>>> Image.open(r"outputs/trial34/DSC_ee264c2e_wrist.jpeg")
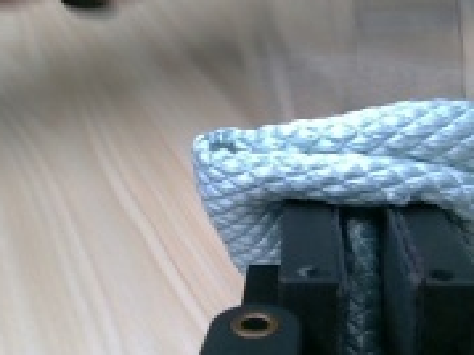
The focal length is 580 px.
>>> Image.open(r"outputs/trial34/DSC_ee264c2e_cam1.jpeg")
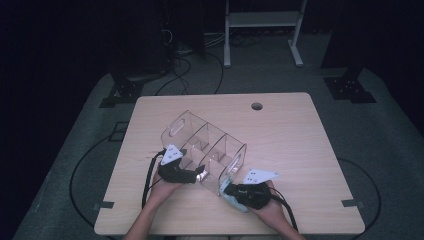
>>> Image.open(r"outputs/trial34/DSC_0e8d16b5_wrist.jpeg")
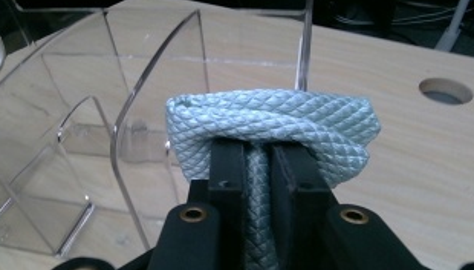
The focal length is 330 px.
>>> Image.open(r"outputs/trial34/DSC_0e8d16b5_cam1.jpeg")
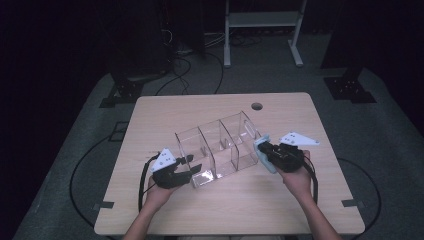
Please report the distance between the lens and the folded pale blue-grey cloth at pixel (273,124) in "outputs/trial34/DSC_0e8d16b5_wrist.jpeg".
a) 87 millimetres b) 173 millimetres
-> a) 87 millimetres
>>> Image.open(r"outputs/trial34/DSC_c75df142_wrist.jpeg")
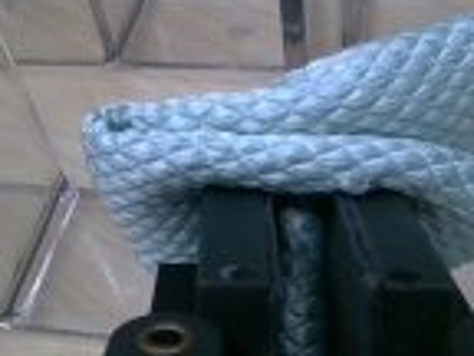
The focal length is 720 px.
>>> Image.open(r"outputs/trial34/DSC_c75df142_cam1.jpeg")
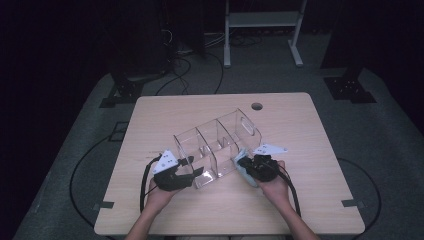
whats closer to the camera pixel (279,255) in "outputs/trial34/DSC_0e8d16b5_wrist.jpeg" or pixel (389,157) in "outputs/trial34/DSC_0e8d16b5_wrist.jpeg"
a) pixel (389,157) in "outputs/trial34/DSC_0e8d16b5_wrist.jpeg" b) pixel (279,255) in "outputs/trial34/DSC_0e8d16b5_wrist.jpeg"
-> b) pixel (279,255) in "outputs/trial34/DSC_0e8d16b5_wrist.jpeg"
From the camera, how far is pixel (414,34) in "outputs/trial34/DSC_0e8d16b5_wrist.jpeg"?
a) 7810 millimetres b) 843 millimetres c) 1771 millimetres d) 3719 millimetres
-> c) 1771 millimetres
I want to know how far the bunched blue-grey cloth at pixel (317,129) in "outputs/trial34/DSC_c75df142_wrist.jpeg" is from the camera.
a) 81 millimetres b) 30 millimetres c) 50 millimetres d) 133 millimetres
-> a) 81 millimetres
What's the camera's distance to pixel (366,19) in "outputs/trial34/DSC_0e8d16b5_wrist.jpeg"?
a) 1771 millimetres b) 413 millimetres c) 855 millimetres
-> a) 1771 millimetres
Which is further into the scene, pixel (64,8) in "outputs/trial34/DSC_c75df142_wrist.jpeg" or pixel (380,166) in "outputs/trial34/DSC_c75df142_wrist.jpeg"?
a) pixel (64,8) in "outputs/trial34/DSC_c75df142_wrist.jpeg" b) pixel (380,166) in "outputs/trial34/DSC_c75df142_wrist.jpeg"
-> a) pixel (64,8) in "outputs/trial34/DSC_c75df142_wrist.jpeg"
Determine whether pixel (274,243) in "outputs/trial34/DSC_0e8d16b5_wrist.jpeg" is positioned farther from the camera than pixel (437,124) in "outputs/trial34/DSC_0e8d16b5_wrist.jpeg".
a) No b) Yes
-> a) No
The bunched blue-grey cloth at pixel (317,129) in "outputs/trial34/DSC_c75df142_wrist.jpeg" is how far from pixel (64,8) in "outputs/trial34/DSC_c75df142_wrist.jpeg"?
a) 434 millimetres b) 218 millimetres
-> b) 218 millimetres
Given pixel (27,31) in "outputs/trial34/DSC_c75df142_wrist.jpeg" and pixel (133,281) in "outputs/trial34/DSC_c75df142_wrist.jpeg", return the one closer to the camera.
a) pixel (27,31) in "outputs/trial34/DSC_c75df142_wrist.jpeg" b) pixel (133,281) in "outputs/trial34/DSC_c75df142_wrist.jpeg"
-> b) pixel (133,281) in "outputs/trial34/DSC_c75df142_wrist.jpeg"
